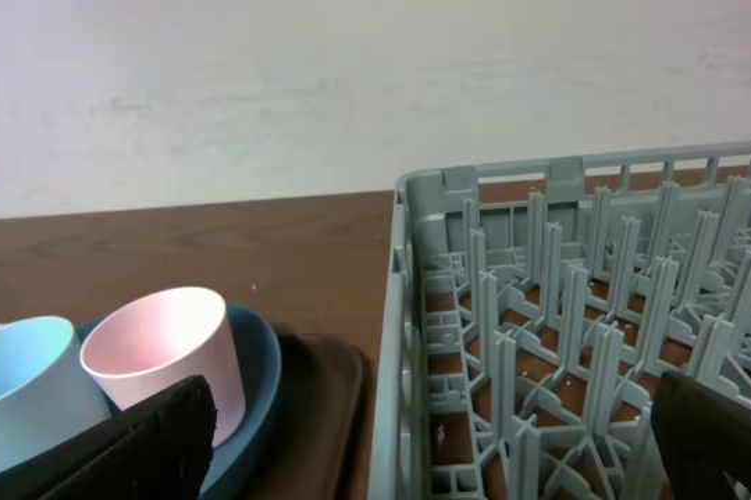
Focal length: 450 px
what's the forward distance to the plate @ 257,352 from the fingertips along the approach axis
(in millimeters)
181 millimeters

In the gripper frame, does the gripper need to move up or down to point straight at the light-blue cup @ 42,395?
Down

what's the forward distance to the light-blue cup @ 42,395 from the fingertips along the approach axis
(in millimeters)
104 millimeters

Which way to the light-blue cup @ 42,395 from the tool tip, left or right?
Left

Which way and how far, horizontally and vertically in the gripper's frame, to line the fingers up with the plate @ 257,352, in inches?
Left by 5 inches, then down by 5 inches

